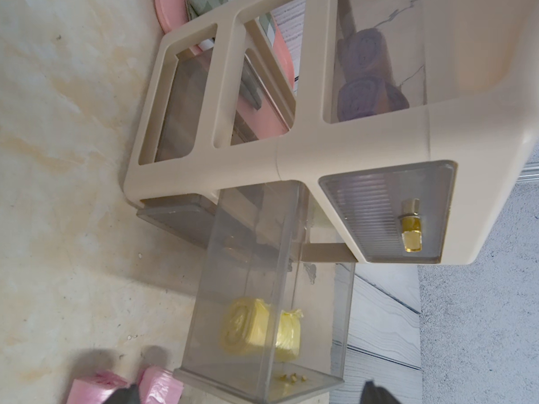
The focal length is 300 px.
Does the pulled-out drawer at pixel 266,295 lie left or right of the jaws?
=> It's right for the pulled-out drawer at pixel 266,295.
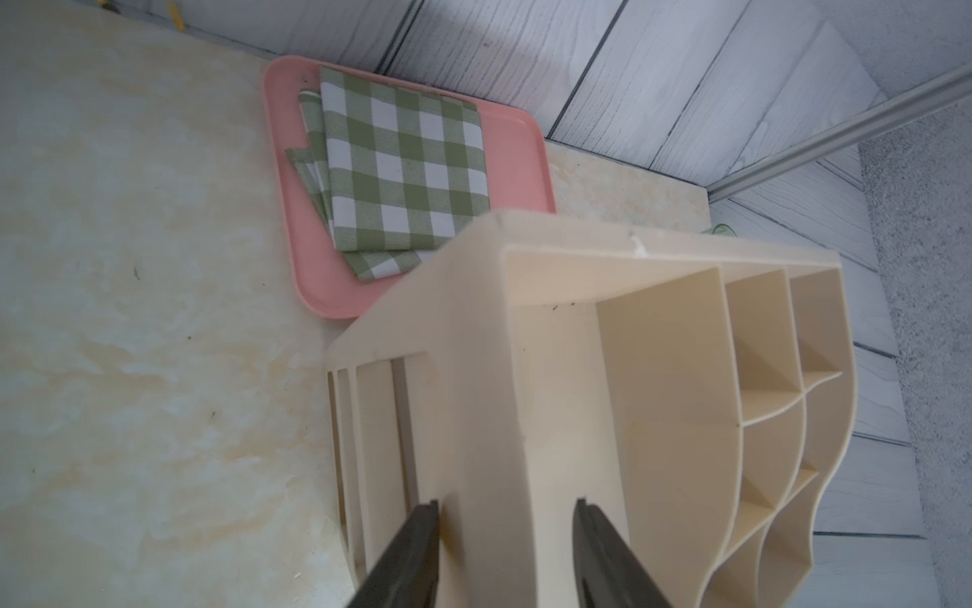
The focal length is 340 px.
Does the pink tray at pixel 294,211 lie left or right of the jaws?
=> It's left for the pink tray at pixel 294,211.
